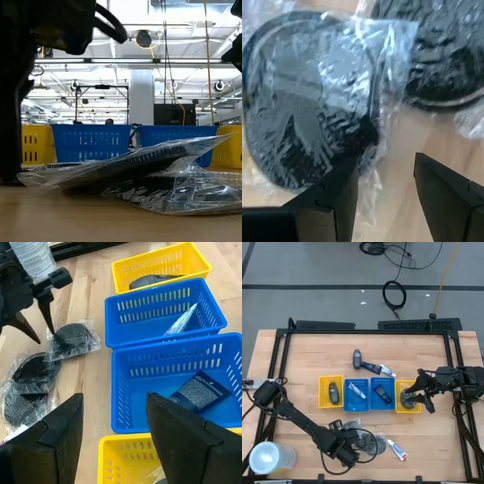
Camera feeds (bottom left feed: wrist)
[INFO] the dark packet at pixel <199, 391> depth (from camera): 0.28 meters
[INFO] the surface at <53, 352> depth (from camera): 0.38 meters
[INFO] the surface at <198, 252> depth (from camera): 0.39 meters
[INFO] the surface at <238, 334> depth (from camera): 0.26 meters
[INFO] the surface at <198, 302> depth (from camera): 0.35 meters
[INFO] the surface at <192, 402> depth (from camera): 0.26 meters
